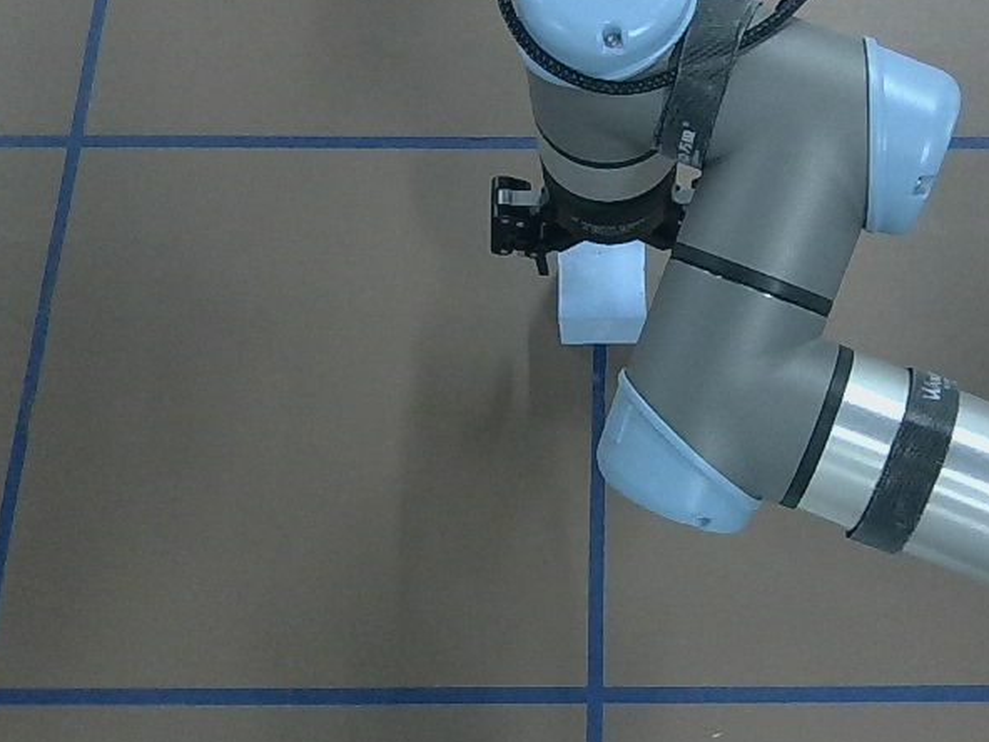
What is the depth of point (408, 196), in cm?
88.4
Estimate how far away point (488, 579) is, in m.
0.78
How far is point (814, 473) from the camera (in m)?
0.48
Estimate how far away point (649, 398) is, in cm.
49.5
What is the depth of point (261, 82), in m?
0.91
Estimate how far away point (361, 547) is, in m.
0.79
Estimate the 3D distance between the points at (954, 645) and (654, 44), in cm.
48.9
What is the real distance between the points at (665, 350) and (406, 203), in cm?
43.7
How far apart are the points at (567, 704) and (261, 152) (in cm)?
46.5
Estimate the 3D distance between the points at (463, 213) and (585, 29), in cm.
42.5
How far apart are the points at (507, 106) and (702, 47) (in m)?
0.45
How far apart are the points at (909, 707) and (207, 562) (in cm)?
47.5
